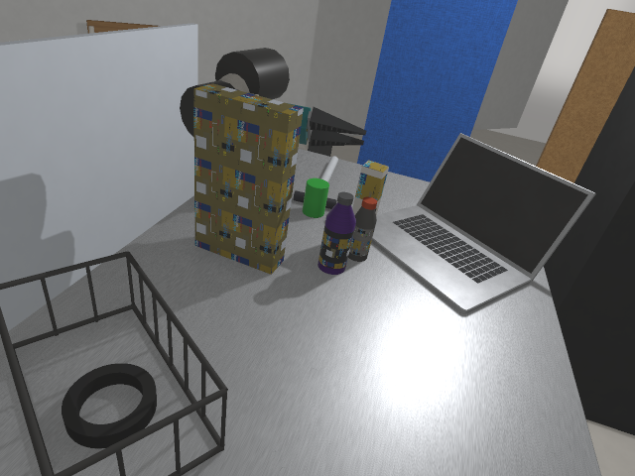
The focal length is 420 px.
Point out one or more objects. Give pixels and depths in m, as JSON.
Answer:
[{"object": "box", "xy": [244, 175], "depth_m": 0.746}, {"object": "bottle", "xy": [337, 236], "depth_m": 0.811}, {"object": "cylinder", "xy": [316, 197], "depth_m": 1.013}, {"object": "laptop", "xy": [481, 225], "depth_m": 1.029}]

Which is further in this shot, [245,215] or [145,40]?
[145,40]

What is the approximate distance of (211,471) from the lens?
50.0 cm

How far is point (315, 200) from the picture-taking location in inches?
40.03

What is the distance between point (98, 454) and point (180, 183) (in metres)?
1.22

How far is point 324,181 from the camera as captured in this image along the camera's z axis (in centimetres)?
103.4

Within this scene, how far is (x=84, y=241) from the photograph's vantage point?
3.696 feet

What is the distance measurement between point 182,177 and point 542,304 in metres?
1.19

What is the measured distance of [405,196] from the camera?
48.27 inches

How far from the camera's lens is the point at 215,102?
701mm

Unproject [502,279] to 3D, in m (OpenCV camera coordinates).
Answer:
(0.400, 0.089, 0.917)

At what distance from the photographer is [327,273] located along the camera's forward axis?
85.9cm

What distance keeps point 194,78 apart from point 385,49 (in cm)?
110.9

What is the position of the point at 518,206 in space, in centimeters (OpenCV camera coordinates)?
(46.3, -7.2, 97.7)

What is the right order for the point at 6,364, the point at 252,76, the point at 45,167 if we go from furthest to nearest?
the point at 45,167 > the point at 252,76 > the point at 6,364

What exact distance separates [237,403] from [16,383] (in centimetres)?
25.9

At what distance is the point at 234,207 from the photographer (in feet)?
2.58
